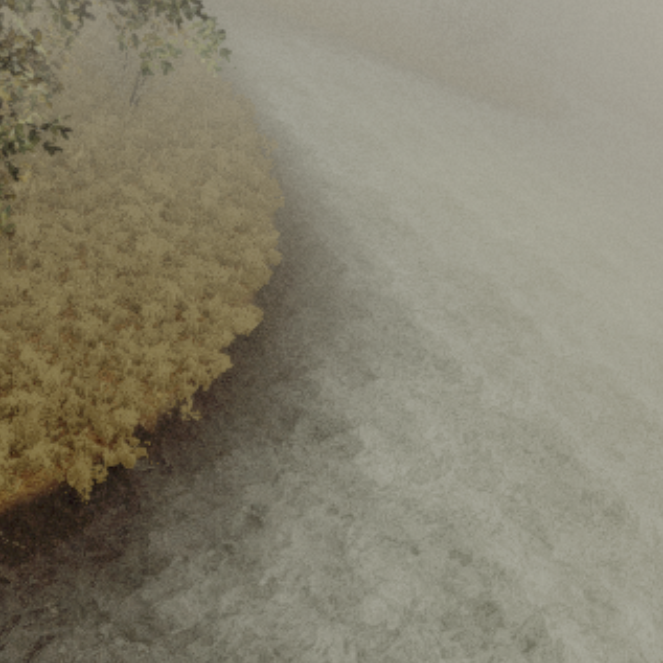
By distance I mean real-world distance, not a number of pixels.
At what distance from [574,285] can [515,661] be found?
17654mm

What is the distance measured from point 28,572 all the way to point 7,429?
2066 millimetres

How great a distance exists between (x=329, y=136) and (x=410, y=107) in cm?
1108

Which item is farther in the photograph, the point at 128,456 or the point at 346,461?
the point at 346,461

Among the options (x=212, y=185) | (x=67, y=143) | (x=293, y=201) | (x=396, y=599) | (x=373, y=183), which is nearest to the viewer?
(x=396, y=599)

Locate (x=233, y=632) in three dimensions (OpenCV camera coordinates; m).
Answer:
(-1.41, 4.24, 9.43)

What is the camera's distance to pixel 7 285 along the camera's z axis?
1202cm

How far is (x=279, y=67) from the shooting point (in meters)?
31.8

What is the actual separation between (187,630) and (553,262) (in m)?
22.1

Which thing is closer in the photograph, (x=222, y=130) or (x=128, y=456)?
(x=128, y=456)

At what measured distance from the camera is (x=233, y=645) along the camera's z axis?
929cm

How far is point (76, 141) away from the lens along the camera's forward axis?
686 inches

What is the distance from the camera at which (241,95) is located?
25.1 metres

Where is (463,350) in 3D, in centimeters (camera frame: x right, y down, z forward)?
(354, 49, 1844)

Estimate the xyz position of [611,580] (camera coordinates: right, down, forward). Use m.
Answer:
(5.63, 5.02, 13.93)

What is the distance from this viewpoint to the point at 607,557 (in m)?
14.4

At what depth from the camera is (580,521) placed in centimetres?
1494

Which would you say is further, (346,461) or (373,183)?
(373,183)

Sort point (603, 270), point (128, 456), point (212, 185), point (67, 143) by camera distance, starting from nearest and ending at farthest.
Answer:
point (128, 456), point (67, 143), point (212, 185), point (603, 270)

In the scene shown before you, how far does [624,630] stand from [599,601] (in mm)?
622

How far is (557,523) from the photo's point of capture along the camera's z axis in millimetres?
14542
